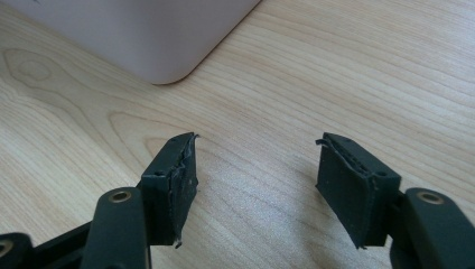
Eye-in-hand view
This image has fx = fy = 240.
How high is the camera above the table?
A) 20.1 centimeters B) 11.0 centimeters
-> B
